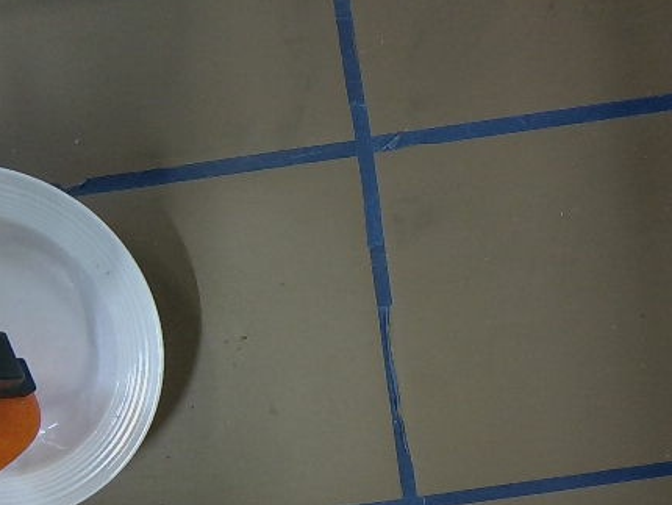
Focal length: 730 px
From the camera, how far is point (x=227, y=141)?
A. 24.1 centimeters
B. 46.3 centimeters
B
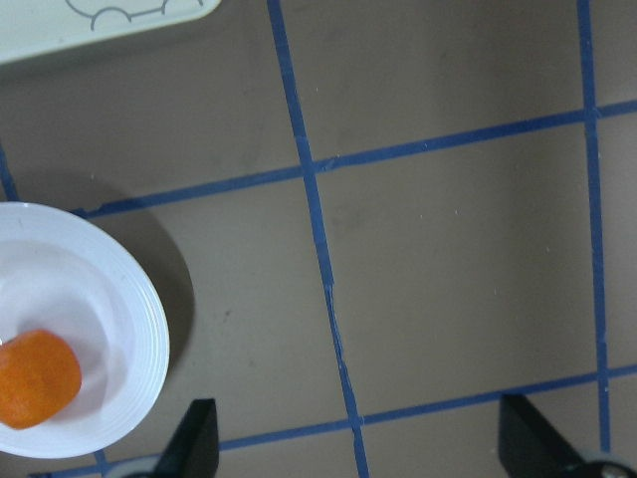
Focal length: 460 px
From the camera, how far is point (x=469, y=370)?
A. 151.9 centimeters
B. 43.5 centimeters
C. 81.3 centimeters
B
